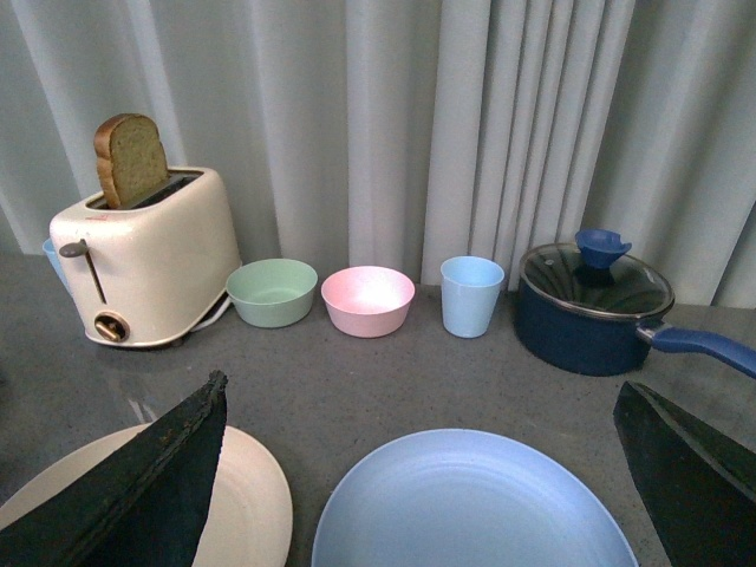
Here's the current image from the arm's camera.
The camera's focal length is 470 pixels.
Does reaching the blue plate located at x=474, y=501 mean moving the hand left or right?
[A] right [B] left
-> A
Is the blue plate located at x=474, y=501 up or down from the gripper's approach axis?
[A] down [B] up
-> A
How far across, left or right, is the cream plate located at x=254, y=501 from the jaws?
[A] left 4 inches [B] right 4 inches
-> A
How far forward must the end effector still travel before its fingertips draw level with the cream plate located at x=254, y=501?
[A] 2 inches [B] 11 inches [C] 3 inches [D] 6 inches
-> D
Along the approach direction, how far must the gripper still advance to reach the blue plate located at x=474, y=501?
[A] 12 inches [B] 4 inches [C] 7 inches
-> C
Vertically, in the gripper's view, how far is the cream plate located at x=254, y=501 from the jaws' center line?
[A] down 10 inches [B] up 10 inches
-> A
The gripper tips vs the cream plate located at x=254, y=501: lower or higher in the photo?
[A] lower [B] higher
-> B
